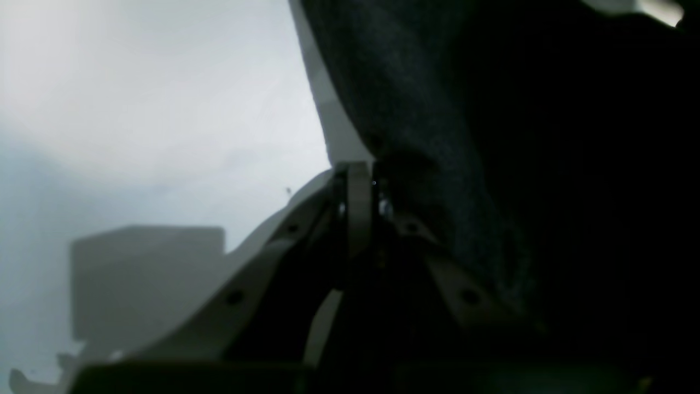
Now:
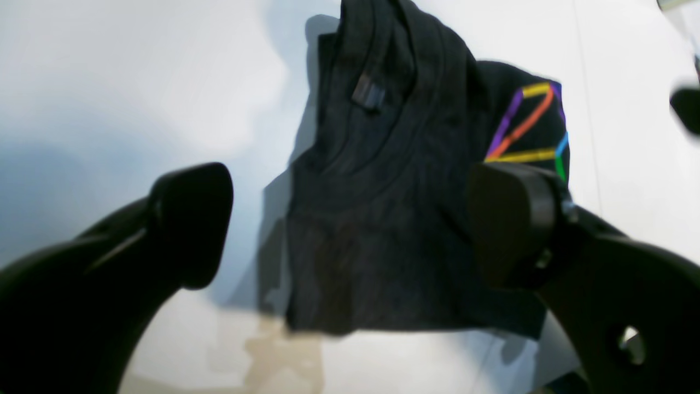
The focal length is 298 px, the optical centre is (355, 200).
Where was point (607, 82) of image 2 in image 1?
out of view
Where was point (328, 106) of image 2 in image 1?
moved
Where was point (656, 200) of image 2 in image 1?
out of view
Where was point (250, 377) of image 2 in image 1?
out of view
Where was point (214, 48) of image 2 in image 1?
out of view
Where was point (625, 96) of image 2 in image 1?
out of view
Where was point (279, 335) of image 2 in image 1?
out of view
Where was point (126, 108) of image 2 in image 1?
out of view
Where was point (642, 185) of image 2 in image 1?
out of view
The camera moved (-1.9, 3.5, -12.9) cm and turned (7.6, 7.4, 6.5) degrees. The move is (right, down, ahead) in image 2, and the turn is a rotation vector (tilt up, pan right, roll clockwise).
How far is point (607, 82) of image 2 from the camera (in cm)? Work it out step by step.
In image 1: out of view, so can't triangulate
Depth ≈ 31.5 cm
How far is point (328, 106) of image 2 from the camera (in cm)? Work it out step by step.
In image 1: it moved, so can't triangulate
Depth ≈ 19.7 cm
